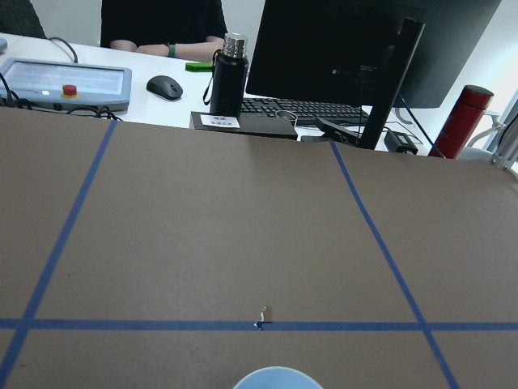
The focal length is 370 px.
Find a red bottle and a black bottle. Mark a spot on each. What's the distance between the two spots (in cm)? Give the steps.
Red bottle: pixel (473, 100), depth ≈ 78.7 cm
Black bottle: pixel (231, 66), depth ≈ 76.5 cm
Difference in the image plane ≈ 51.5 cm
Depth difference = 78.7 - 76.5 = 2.2 cm
Straight-line distance = √(difference in the image plane² + depth difference²) = √(51.5² + 2.2²) = 51.5 cm
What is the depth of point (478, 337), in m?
0.413
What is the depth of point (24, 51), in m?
1.040
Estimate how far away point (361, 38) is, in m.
0.742
